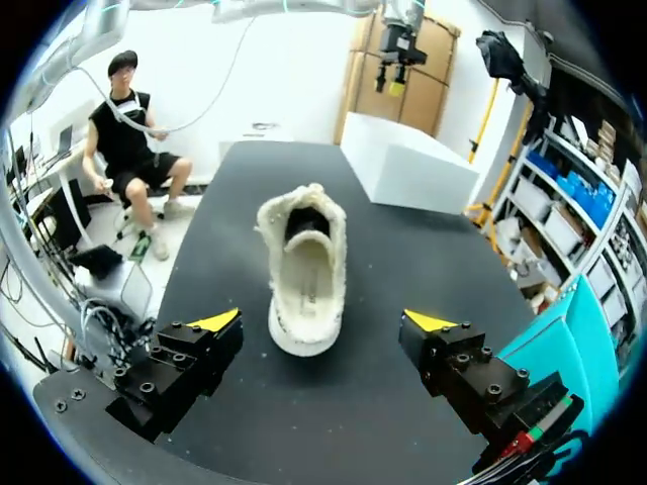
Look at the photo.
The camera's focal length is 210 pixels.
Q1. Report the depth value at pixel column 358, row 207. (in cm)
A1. 43.9cm

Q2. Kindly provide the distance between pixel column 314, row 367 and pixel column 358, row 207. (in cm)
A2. 32.6cm

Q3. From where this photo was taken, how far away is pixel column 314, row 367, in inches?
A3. 7.6in

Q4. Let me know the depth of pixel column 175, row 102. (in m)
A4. 1.066m

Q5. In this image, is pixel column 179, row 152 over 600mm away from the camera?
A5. yes

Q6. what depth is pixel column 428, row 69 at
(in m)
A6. 1.055m

